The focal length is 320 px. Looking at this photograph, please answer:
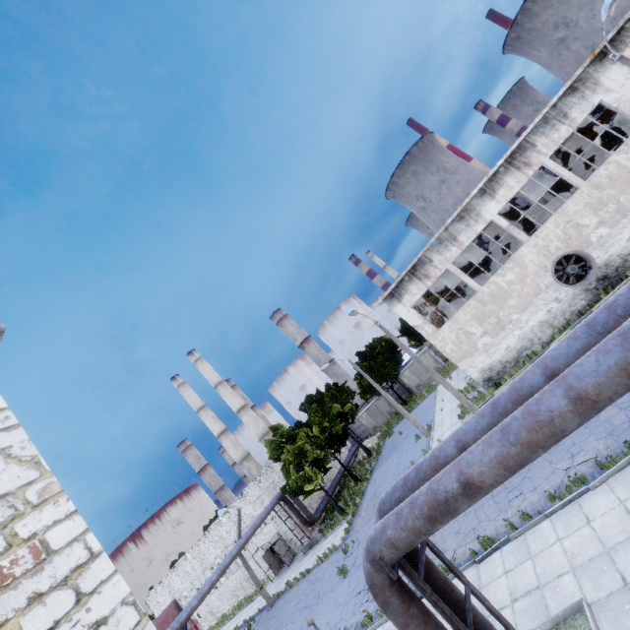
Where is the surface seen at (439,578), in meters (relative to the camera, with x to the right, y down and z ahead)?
(2.38, 5.04, 6.03)

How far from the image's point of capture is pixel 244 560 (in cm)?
2598

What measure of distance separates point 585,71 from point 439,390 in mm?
27891

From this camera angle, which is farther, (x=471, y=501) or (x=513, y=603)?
(x=513, y=603)

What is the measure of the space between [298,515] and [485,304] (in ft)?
85.0

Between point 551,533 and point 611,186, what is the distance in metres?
19.5

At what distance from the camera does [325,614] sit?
1712 cm

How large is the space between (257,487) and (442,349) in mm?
22962

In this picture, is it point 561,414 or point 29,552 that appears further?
point 561,414

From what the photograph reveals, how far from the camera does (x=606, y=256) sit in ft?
61.5

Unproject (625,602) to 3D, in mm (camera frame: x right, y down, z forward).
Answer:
(6686, 6198, 6781)

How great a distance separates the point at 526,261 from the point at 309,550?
29.2 metres

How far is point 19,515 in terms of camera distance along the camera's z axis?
3.05 meters

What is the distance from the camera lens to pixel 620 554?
24.8 ft

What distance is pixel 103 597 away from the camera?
2979mm

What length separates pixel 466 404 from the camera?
59.9 feet

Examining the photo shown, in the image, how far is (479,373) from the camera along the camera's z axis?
72.1 feet

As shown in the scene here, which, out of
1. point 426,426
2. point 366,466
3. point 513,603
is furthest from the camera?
point 366,466

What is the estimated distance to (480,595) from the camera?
586 cm

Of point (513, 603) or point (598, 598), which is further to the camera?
point (513, 603)

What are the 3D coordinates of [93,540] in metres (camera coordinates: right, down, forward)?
(-2.28, 2.33, 3.24)

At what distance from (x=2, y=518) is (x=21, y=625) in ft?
3.01

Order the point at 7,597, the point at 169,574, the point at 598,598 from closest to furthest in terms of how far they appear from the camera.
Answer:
the point at 7,597
the point at 598,598
the point at 169,574
